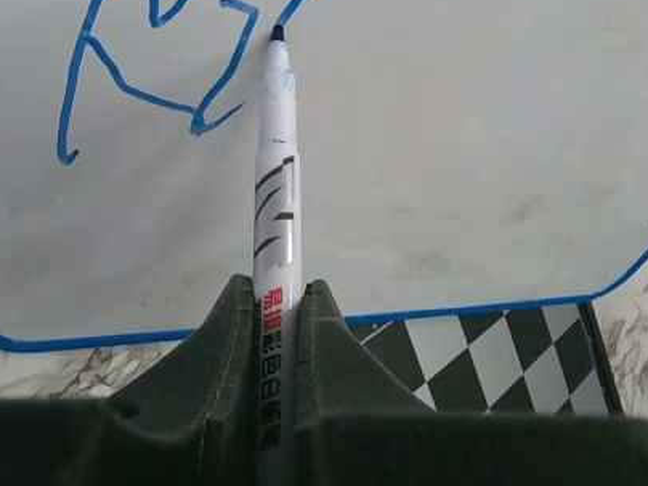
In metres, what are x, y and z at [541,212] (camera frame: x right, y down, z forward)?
(0.089, -0.013, 0.258)

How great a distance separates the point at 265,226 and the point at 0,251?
0.281 ft

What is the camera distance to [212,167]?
0.179m

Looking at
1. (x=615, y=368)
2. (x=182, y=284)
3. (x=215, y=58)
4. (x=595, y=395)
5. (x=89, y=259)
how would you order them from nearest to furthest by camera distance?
1. (x=215, y=58)
2. (x=89, y=259)
3. (x=182, y=284)
4. (x=595, y=395)
5. (x=615, y=368)

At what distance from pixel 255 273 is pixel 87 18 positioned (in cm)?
6.5

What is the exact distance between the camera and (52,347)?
0.213 meters

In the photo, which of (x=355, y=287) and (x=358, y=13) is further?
(x=355, y=287)

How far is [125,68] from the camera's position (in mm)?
144

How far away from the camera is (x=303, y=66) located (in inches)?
6.42

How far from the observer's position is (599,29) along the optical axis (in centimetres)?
18.8

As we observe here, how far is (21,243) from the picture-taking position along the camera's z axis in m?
0.172

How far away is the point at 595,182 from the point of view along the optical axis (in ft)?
0.830

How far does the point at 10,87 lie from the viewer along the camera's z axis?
135mm

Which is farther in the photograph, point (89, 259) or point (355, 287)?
point (355, 287)

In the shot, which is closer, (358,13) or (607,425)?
(607,425)

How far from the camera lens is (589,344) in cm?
40.1

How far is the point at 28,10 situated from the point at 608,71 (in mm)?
173

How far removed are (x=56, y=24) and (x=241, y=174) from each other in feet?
0.231

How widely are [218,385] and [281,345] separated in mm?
20

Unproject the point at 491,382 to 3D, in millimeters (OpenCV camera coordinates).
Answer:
(88, 73, 334)

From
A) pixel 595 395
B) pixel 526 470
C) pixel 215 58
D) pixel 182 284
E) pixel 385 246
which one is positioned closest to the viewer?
pixel 526 470

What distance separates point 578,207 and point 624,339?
0.257 m

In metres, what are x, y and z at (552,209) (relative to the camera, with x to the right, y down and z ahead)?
(0.094, -0.014, 0.259)
